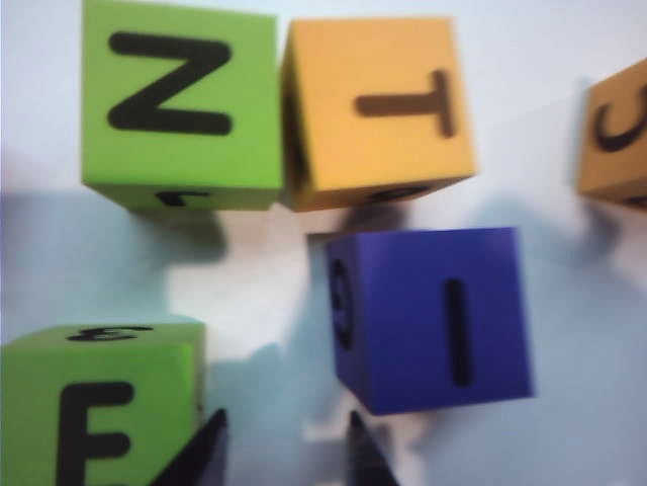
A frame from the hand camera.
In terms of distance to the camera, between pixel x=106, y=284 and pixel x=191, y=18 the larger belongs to pixel x=106, y=284.
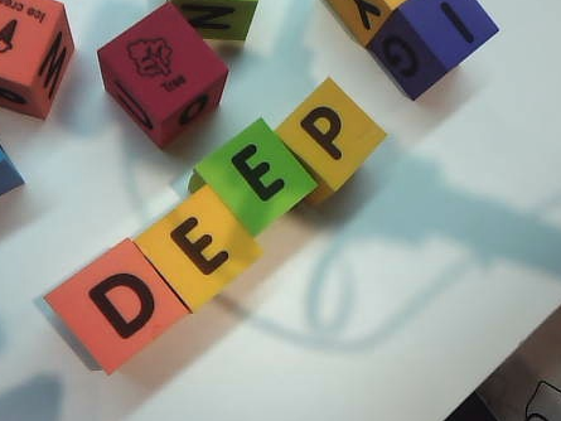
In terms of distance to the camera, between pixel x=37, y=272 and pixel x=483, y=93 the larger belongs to pixel x=483, y=93.
